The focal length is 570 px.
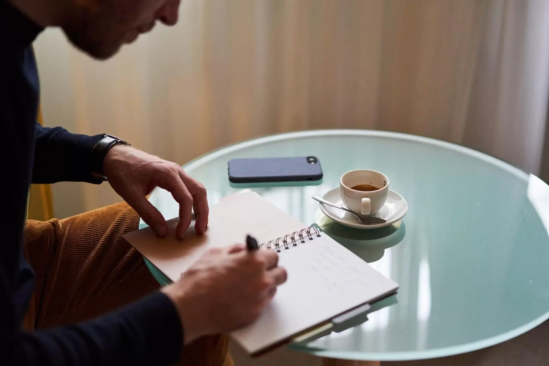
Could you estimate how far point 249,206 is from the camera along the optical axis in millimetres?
981

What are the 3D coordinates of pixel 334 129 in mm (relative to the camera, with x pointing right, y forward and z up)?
(168, 1605, 152)

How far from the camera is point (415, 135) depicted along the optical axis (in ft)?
4.42

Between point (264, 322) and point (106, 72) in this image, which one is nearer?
point (264, 322)

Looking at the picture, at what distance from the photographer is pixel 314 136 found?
1.32 metres

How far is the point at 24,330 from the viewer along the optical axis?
65 centimetres

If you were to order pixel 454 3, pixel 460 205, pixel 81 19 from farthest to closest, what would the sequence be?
1. pixel 454 3
2. pixel 460 205
3. pixel 81 19

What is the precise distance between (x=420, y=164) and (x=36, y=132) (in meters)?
0.75

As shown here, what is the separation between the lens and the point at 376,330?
0.73 metres

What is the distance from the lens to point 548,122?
4.97 ft

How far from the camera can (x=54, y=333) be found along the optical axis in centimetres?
63

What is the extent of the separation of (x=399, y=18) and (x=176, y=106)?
67cm

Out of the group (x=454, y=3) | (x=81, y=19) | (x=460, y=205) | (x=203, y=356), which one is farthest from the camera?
(x=454, y=3)

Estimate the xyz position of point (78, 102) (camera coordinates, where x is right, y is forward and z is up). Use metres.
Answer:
(-0.57, 1.65, 0.23)

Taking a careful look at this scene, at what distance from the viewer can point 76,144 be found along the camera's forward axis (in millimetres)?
1041

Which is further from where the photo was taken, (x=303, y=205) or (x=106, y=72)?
(x=106, y=72)

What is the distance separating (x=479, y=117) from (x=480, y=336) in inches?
37.6

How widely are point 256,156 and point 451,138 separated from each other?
2.15 feet

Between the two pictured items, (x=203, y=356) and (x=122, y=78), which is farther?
(x=122, y=78)

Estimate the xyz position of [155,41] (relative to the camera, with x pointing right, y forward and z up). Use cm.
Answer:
(-33, 157, 39)

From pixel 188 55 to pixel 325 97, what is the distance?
403 millimetres

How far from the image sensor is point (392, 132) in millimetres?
1333

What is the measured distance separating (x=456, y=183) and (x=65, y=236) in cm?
75
